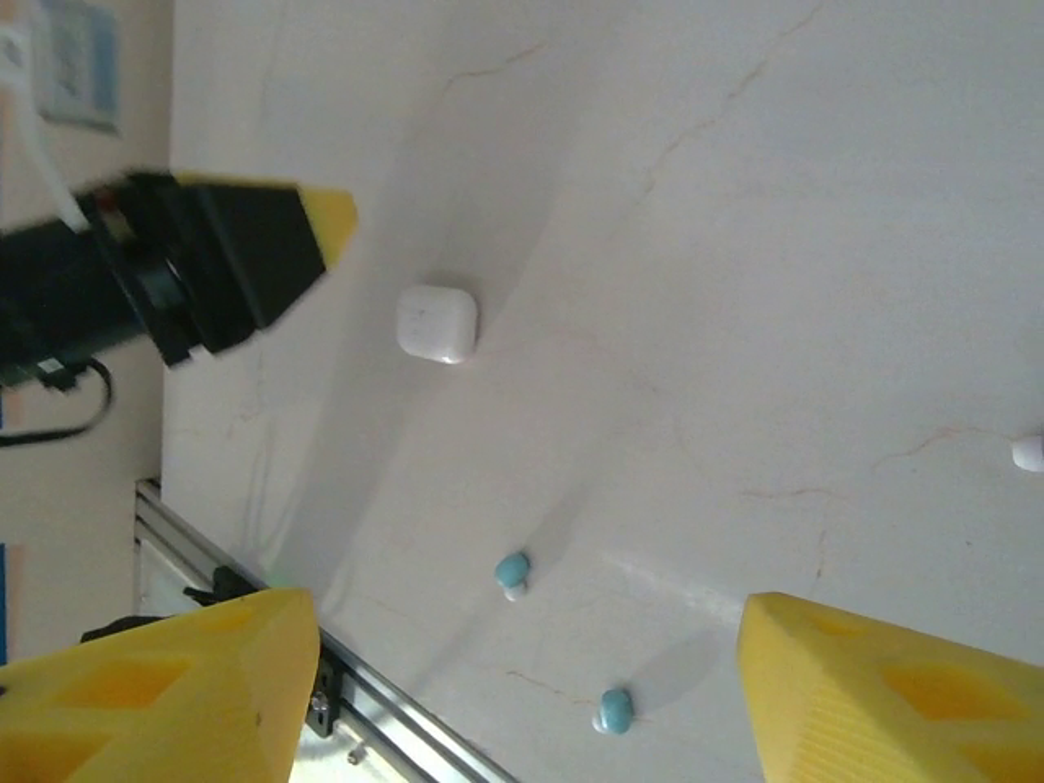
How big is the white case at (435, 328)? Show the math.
Physical span ≈ 4.5 cm
Edge pixels: (433, 360), (440, 285)
Span in pixels = sqrt((440 - 433)^2 + (360 - 285)^2) = 75 px
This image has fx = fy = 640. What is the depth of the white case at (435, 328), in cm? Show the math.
Distance from the camera = focal length * physical span / span in pixels = 640 * 4.5 / 75 = 38.4 cm
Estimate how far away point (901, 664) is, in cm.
6.9
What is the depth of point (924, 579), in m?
0.243
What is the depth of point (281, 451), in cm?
53.7
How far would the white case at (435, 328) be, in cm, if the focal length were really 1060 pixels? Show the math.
Distance from the camera = focal length * physical span / span in pixels = 1060 * 4.5 / 75 = 63.6 cm
